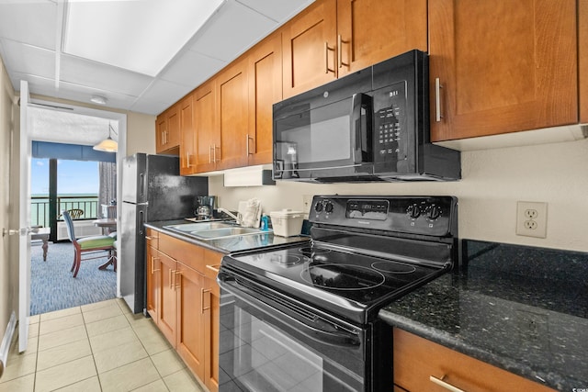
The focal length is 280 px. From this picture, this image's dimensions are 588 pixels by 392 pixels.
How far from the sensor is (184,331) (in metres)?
1.91

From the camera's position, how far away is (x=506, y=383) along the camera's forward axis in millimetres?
545

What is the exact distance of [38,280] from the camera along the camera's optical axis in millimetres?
3926

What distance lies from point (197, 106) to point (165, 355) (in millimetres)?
2029

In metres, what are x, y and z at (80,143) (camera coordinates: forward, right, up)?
(5.66, -4.33, 1.06)

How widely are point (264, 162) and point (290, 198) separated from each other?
1.32 feet

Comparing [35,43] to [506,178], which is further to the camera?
[35,43]

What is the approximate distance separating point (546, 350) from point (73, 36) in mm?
2543

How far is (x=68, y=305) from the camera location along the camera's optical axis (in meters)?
3.05

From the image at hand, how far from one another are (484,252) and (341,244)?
0.62m

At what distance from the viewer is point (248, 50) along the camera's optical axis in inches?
74.3

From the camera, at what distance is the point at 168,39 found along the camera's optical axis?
176 centimetres

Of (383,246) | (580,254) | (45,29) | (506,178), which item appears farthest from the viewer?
(45,29)

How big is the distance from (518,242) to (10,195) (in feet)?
12.0

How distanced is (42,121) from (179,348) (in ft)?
14.1

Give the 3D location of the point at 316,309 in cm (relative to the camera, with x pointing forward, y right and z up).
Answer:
(85, 7, -35)

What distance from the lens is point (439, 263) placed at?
1.10 meters

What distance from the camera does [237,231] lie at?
233 centimetres

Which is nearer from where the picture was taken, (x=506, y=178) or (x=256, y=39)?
(x=506, y=178)

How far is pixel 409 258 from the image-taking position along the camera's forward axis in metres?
1.18

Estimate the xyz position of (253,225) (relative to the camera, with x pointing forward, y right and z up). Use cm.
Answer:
(228, -33, -24)

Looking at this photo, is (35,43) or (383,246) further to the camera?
(35,43)

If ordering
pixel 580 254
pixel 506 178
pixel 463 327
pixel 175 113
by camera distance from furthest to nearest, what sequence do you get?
pixel 175 113 → pixel 506 178 → pixel 580 254 → pixel 463 327
